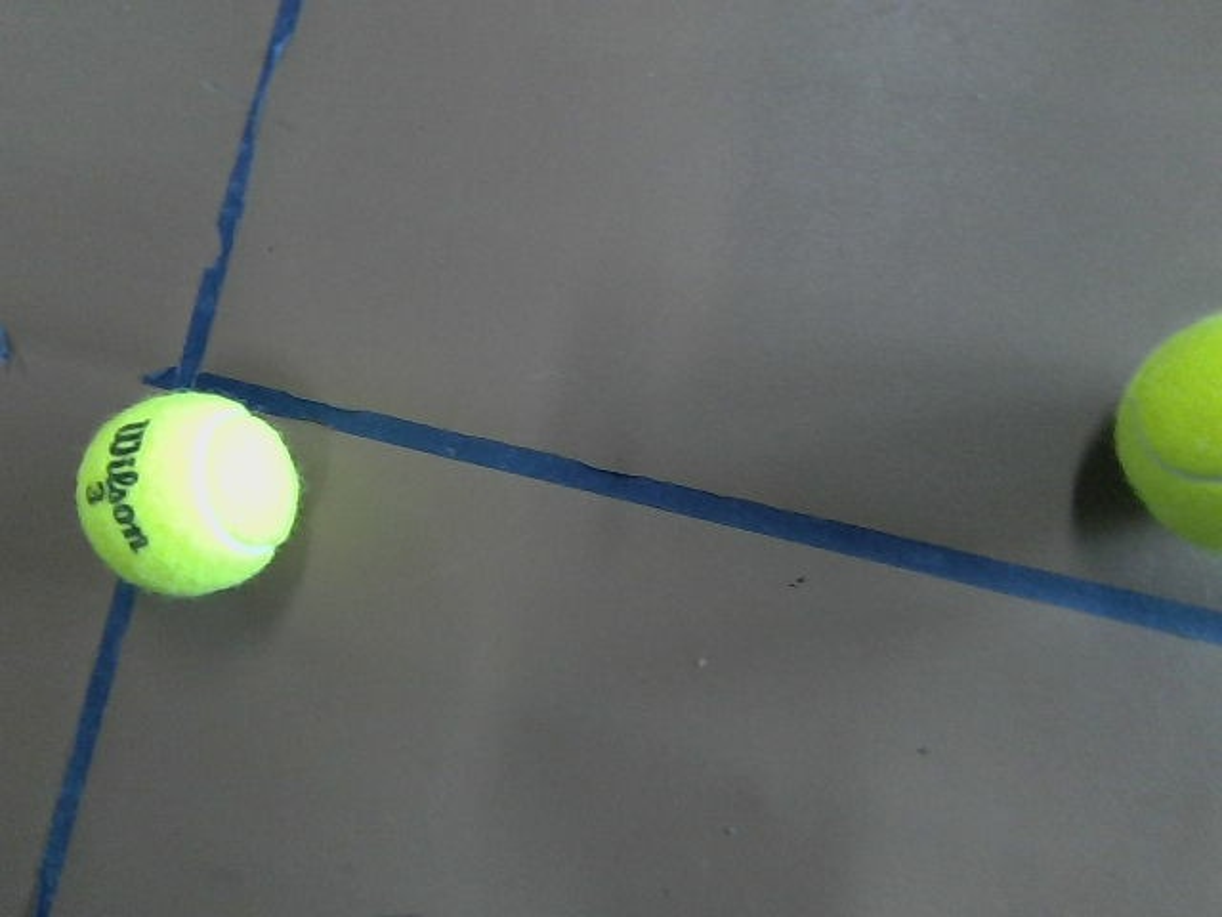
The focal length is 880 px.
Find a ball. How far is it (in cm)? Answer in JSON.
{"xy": [188, 486], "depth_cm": 27.7}
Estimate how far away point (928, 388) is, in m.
0.297
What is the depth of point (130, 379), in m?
0.354
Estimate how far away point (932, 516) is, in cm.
29.3
